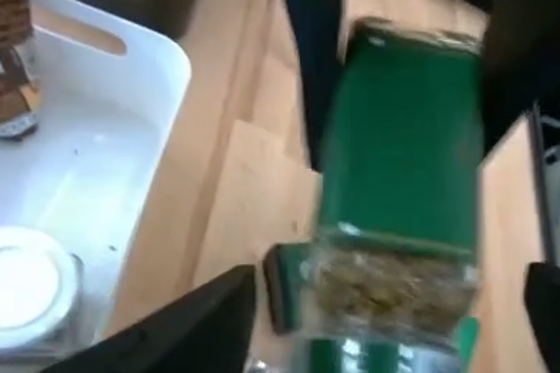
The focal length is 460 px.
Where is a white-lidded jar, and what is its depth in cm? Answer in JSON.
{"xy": [0, 297], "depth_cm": 16.3}
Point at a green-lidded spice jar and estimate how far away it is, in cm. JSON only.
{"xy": [389, 296], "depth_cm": 10.8}
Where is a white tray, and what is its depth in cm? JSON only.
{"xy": [62, 183], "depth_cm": 28.8}
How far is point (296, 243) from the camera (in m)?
0.31
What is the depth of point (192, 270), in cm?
30.6
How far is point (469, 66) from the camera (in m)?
0.14
